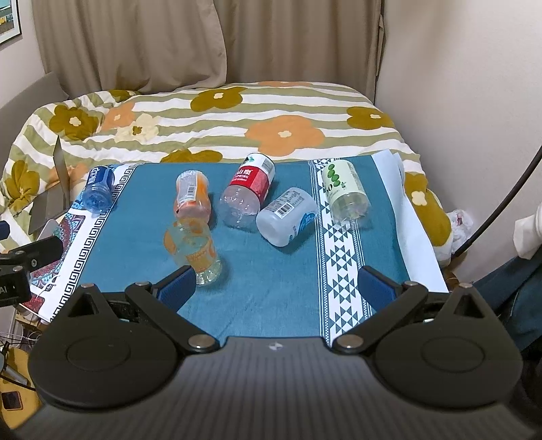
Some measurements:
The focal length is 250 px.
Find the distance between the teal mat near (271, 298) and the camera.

12.4 inches

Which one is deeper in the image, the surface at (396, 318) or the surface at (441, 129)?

the surface at (441, 129)

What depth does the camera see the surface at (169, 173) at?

19.3 inches

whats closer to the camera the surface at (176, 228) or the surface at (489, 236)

the surface at (176, 228)

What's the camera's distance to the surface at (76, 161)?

34.1 inches

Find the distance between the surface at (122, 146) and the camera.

35.0 inches

